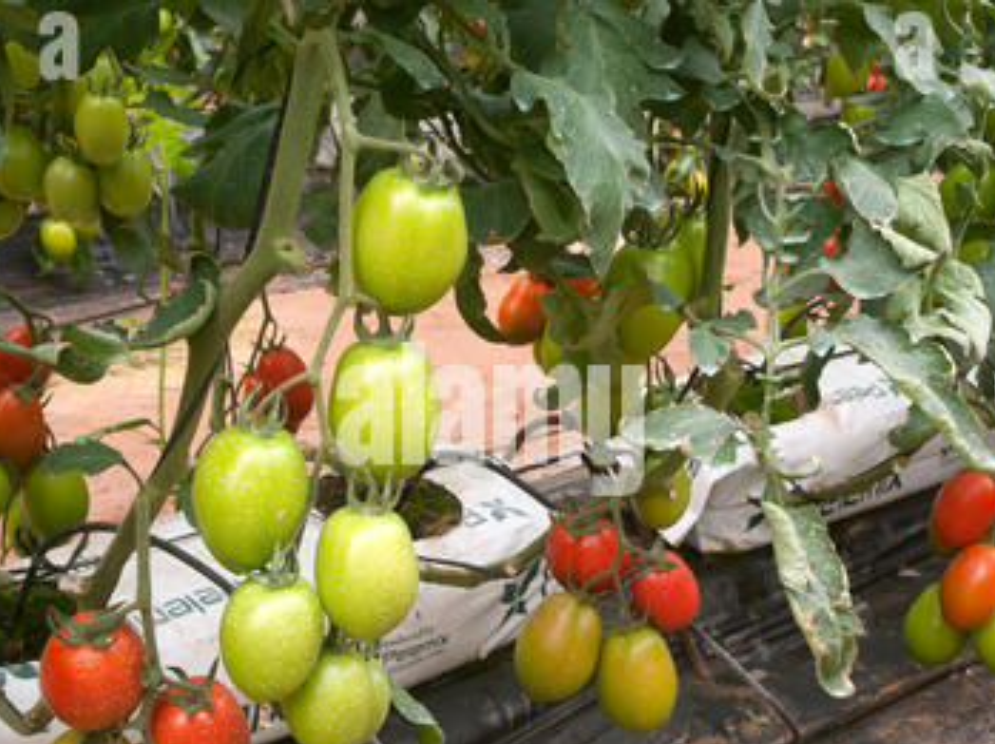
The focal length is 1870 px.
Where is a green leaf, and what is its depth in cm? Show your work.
Location: (816, 591)
Opposite edges: (785, 505), (848, 696)
Apparent size = sqrt((848 - 785)**2 + (696 - 505)**2) = 201 px
Real size ~ 8.5 cm
Depth = focal length * real size / apparent size = 1870 * 8.5 / 201 = 79.1 cm
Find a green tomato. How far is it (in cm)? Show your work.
Location: (409, 240)
Opposite edges: (400, 169), (409, 312)
Apparent size = sqrt((409 - 400)**2 + (312 - 169)**2) = 143 px
Real size ~ 5.3 cm
Depth = focal length * real size / apparent size = 1870 * 5.3 / 143 = 69.3 cm
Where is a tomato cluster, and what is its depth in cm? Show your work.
Location: (15, 457)
Opposite edges: (7, 332), (24, 548)
Apparent size = sqrt((24 - 7)**2 + (548 - 332)**2) = 217 px
Real size ~ 11.9 cm
Depth = focal length * real size / apparent size = 1870 * 11.9 / 217 = 102.5 cm
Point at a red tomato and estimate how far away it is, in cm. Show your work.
Location: (92, 677)
Opposite edges: (49, 708), (141, 639)
Apparent size = sqrt((141 - 49)**2 + (708 - 639)**2) = 115 px
Real size ~ 5.0 cm
Depth = focal length * real size / apparent size = 1870 * 5.0 / 115 = 81.3 cm
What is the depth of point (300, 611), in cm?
70.8
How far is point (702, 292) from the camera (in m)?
0.974
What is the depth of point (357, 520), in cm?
70.0
